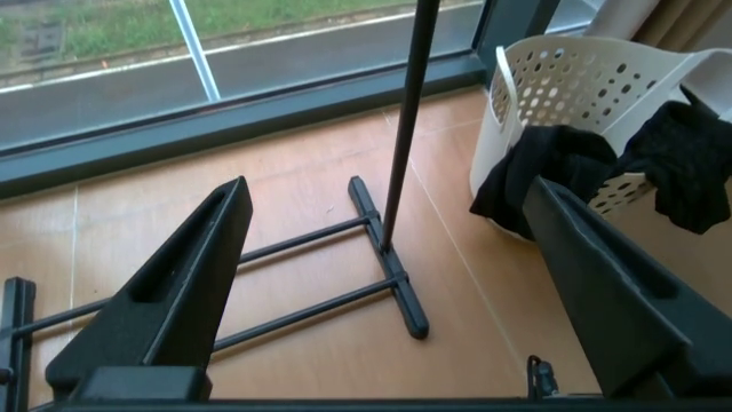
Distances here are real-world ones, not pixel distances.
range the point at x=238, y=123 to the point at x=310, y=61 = 28.8 cm
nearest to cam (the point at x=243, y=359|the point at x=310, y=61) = the point at x=243, y=359
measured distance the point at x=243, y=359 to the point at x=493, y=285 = 53.9 cm
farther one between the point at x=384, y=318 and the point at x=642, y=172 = the point at x=384, y=318
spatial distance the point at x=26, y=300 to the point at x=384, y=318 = 68.4 cm
